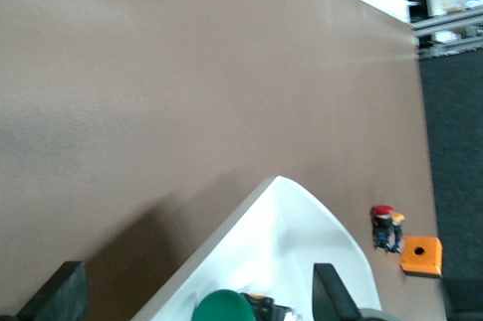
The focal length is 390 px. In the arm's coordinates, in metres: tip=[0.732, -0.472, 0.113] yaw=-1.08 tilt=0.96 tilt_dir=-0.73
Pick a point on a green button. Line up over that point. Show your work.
Green button: at (223, 320)
Spot straight below the gripper: (50, 265)
Gap right in the image ≈ 0.054 m
Gap up in the image ≈ -0.030 m
Image right, in the arm's axes = (cos(yaw), sin(yaw)) = (cos(-1.08), sin(-1.08)) = (0.471, -0.882)
Image up, in the arm's axes = (-sin(yaw), cos(yaw)) = (0.882, 0.471)
Move = gap right · image right + gap up · image up = 0.054 · (0.471, -0.882) + (-0.030) · (0.882, 0.471) = (-0.001, -0.062) m
Target = tip + move = (0.732, -0.472) + (-0.001, -0.062) = (0.731, -0.534) m
Distance to move = √((-0.001)² + (-0.062)²) = 0.062 m
Lined up to begin with (within 0.02 m)? 0.062 ≥ 0.02, so no
